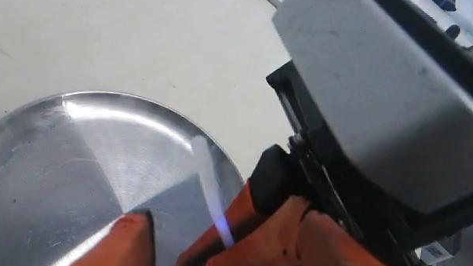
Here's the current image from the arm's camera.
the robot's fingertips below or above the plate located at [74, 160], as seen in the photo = below
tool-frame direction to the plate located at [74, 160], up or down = down
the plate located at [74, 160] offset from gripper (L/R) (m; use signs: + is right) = -0.140
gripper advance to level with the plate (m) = 0.221
